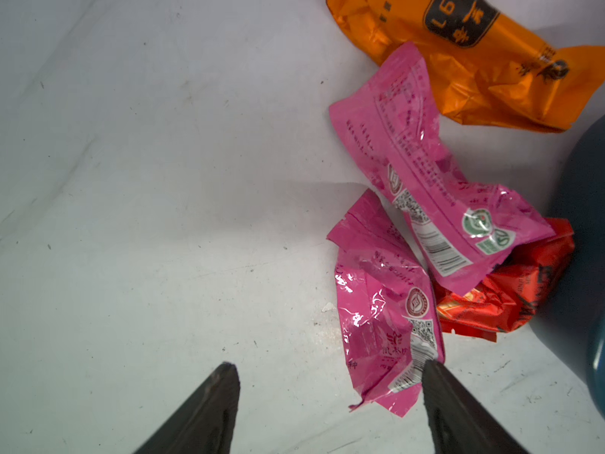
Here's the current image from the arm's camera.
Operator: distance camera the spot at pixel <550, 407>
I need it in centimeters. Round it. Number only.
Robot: 16
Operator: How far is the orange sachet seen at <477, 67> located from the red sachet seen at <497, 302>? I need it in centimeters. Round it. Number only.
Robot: 11
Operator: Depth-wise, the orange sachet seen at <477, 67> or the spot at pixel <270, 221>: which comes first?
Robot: orange sachet seen at <477, 67>
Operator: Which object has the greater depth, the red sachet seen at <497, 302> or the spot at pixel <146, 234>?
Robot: spot at pixel <146, 234>
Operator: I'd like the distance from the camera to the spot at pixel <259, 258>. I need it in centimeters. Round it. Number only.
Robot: 17
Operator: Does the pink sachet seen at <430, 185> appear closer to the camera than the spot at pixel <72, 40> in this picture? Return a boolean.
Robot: true
